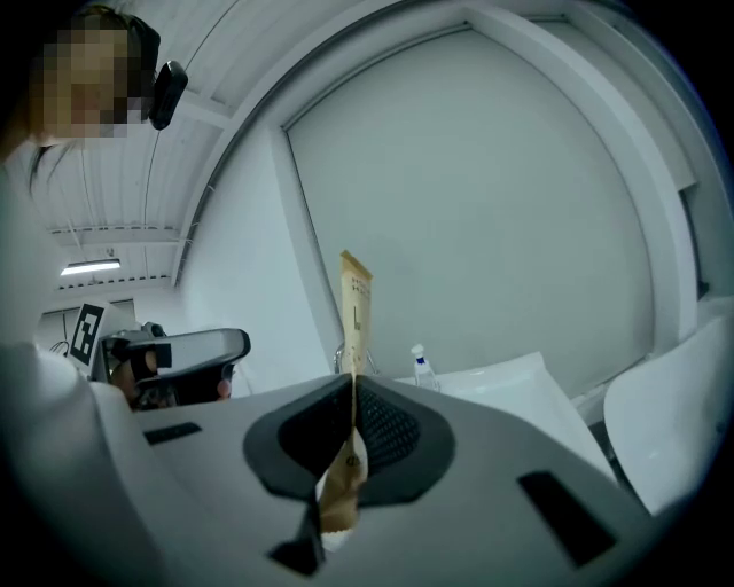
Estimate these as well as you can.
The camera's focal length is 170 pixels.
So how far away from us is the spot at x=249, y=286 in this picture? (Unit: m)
I'd estimate 0.938 meters.
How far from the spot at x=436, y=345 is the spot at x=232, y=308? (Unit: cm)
I'd say 134.8 centimeters.
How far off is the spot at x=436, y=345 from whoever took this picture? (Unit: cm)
Approximately 62.6 centimeters.
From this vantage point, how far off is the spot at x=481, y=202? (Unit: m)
Around 0.501 meters.
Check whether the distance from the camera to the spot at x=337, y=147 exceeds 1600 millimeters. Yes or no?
No
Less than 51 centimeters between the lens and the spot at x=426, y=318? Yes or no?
No
